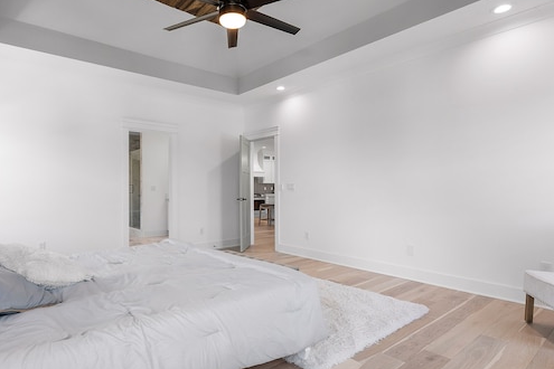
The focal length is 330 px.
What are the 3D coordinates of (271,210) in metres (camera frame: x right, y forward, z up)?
(-0.19, 9.33, -0.76)

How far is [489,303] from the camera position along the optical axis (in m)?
3.33

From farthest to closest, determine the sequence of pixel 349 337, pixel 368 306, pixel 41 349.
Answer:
1. pixel 368 306
2. pixel 349 337
3. pixel 41 349

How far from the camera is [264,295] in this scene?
180 centimetres

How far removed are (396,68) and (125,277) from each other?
3926mm

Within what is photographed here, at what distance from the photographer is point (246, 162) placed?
6.09 meters

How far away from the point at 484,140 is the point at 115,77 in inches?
185

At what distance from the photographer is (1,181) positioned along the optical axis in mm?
3768

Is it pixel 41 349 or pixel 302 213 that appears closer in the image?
pixel 41 349

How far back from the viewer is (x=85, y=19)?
3786mm

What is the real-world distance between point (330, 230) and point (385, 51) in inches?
98.2

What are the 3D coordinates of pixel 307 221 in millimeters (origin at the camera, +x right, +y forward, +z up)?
(465, 5287, -606)

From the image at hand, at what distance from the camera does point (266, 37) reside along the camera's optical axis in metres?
4.61

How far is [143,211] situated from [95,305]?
5.94 m

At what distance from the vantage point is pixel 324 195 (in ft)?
16.6

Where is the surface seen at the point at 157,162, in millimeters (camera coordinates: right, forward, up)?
(-2785, 7376, 498)

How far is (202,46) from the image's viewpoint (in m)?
4.76

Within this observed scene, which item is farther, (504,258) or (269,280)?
(504,258)

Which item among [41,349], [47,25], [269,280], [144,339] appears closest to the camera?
[41,349]

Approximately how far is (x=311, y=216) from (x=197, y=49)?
10.0 ft

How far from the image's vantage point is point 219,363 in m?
1.56

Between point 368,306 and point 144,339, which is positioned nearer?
point 144,339

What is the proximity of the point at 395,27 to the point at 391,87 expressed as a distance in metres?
0.84
